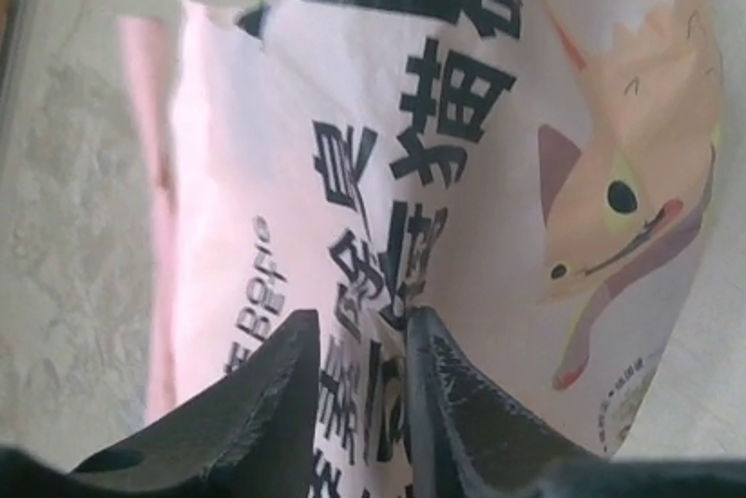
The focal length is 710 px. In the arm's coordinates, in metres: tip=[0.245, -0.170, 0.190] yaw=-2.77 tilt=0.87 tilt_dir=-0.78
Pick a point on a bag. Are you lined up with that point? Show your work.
Bag: pixel (466, 124)
Going straight down, the gripper lands at: (361, 330)
Gap right in the image ~ 0.021 m
Gap up in the image ~ 0.043 m
Image right, in the arm's axes = (cos(yaw), sin(yaw)) = (cos(-2.77), sin(-2.77)) = (-0.932, -0.363)
Image up, in the arm's axes = (-sin(yaw), cos(yaw)) = (0.363, -0.932)
Move = gap right * image right + gap up * image up = 0.021 * (-0.932, -0.363) + 0.043 * (0.363, -0.932) = (-0.004, -0.048) m
Target = tip + move = (0.245, -0.170) + (-0.004, -0.048) = (0.241, -0.218) m
Length of the move = sqrt((-0.004)**2 + (-0.048)**2) = 0.048 m
Lined up (within 0.02 m)? 0.048 >= 0.02, so no
